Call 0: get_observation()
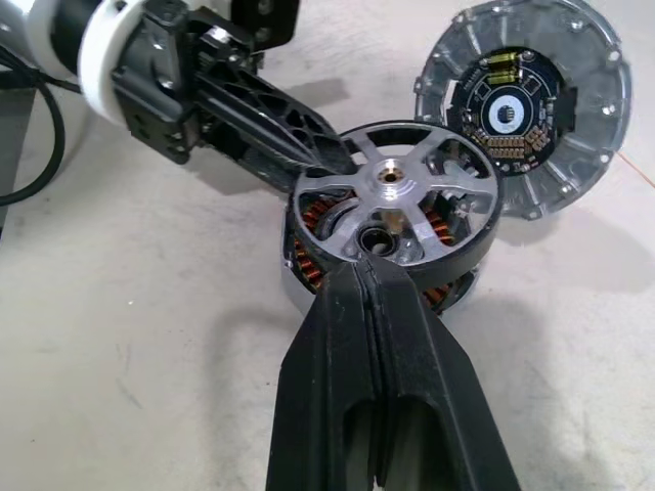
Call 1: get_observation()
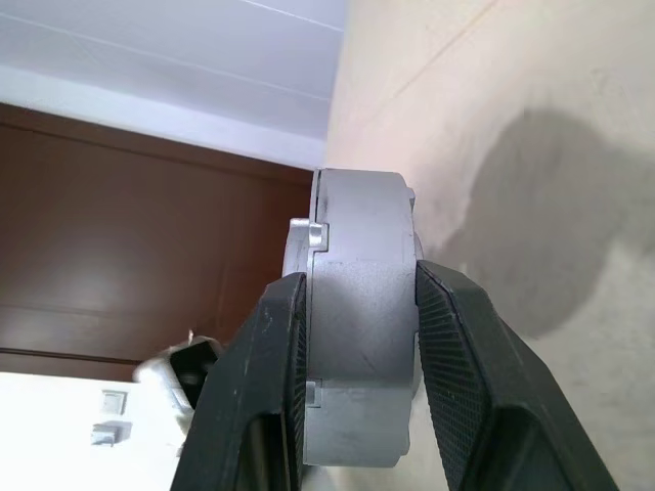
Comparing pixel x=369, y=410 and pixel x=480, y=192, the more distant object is pixel x=480, y=192.
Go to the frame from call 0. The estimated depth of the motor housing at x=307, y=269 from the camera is 15.3 cm.
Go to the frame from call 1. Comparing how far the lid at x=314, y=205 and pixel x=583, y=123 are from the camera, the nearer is the lid at x=314, y=205.
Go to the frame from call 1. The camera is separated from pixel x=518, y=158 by 21.8 cm.
